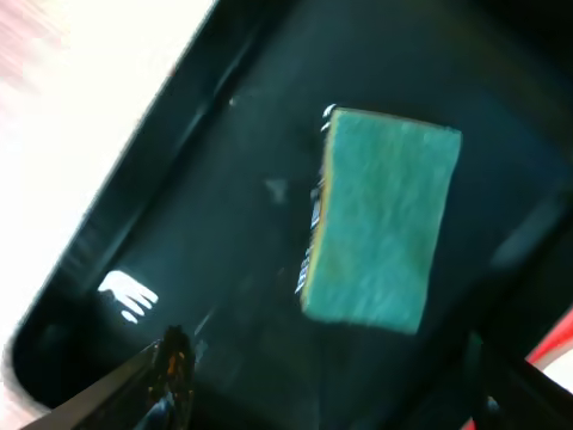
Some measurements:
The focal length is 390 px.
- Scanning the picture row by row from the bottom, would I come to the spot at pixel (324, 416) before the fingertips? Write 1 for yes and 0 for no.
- 1
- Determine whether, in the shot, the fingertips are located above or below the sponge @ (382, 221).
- below
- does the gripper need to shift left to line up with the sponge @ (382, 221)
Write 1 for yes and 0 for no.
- 0
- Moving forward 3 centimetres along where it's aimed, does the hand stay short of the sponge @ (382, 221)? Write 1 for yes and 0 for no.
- 1
